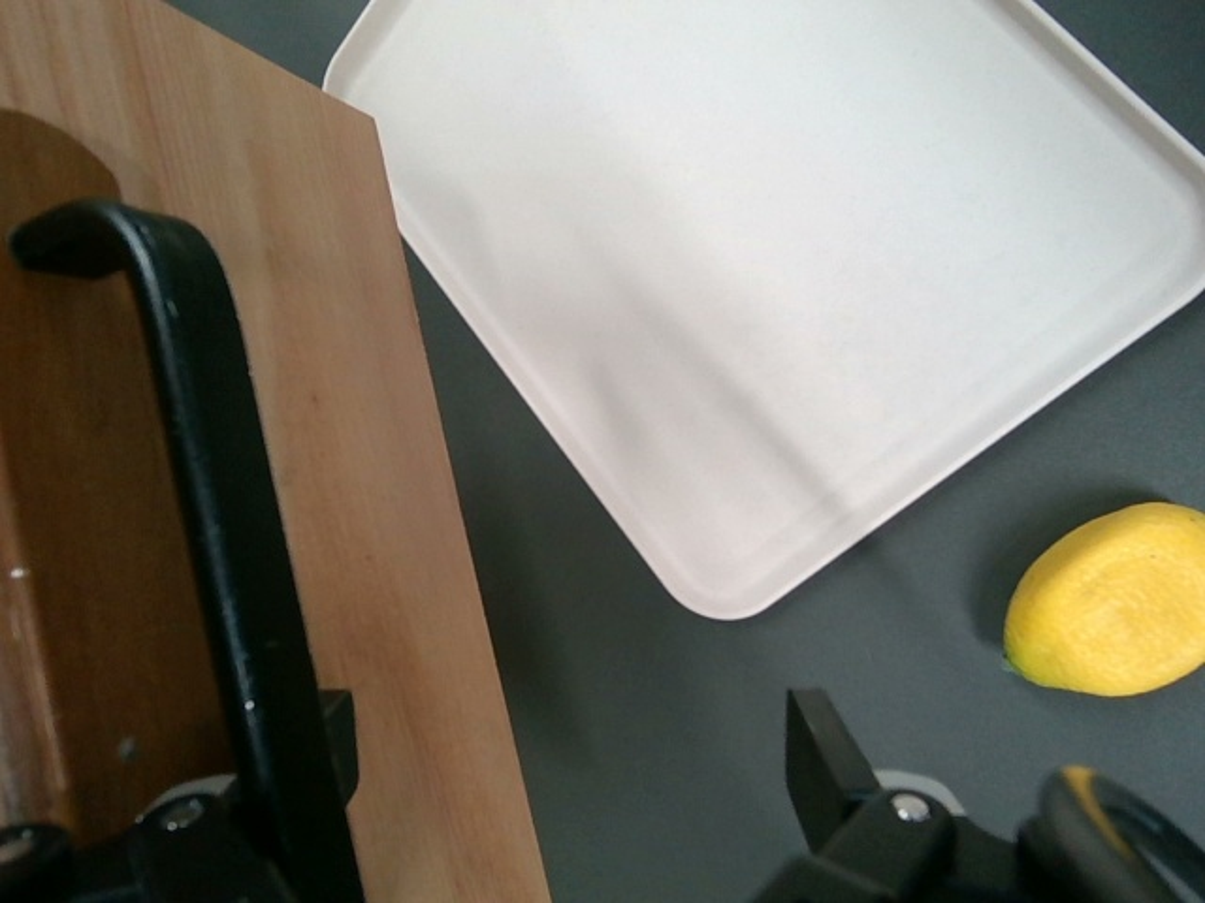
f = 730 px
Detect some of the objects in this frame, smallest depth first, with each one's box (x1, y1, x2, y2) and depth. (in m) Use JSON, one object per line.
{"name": "wooden box with handle", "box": [0, 0, 548, 901], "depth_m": 0.117}
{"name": "yellow lemon", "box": [1004, 502, 1205, 696], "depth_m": 0.255}
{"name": "white tray", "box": [326, 0, 1205, 619], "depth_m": 0.333}

